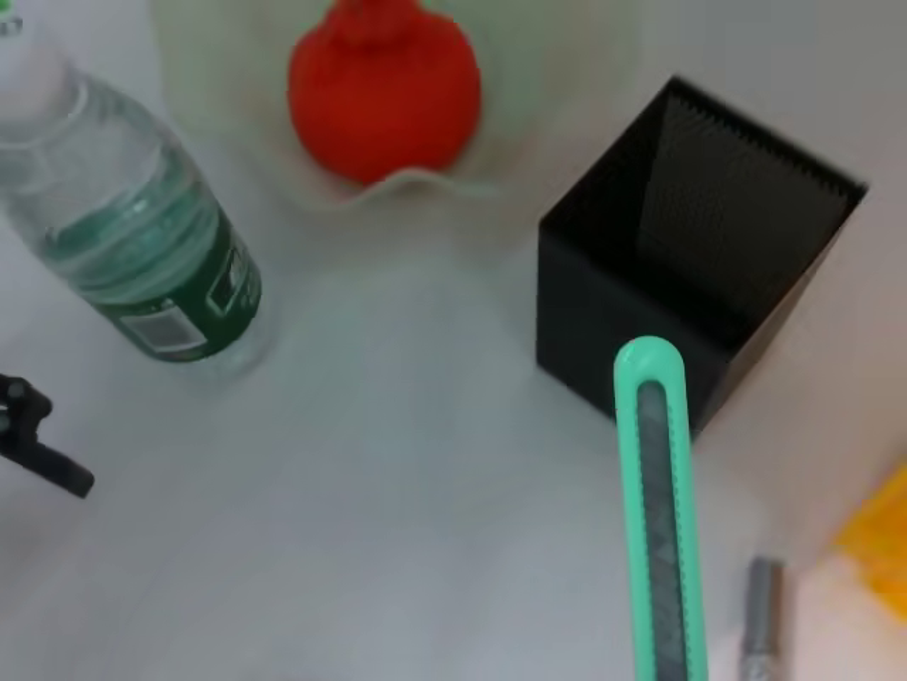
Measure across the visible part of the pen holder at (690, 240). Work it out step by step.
Real size ≈ 12.4 cm
Edges: (583, 397), (755, 123)
Apparent size = √((755 − 583)² + (397 − 123)²) = 324 px
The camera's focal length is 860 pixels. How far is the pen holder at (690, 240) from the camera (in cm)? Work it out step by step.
Distance = focal length × real size ÷ apparent size = 860 × 12.4 ÷ 324 = 32.9 cm
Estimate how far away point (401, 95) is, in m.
0.36
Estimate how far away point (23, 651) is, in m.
0.33
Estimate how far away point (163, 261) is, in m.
0.29
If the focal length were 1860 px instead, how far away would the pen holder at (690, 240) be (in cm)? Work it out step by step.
Distance = focal length × real size ÷ apparent size = 1860 × 12.4 ÷ 324 = 71.2 cm
